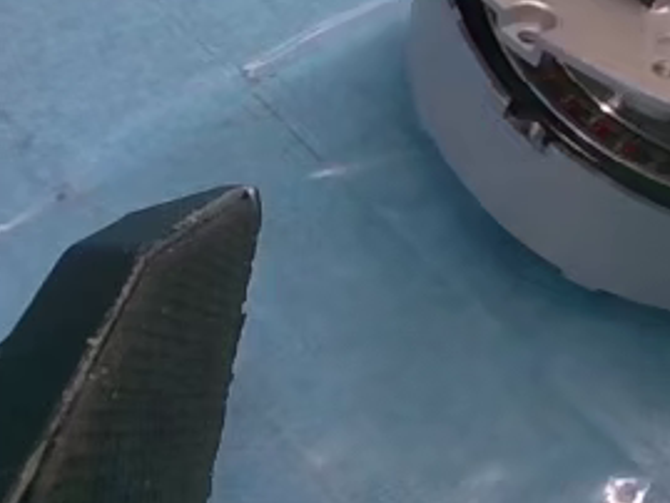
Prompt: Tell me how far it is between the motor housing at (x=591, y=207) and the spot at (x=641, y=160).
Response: The distance is about 1.0 centimeters.

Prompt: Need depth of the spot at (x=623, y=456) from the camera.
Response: It's about 13.6 centimeters away.

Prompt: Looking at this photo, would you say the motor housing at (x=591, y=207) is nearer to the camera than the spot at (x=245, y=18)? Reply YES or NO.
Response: YES.

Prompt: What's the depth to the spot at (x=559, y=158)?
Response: Its depth is about 12.4 centimeters.

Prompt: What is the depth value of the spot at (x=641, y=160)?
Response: It's roughly 12.0 centimeters from the lens.

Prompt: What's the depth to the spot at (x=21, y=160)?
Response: Around 16.8 centimeters.

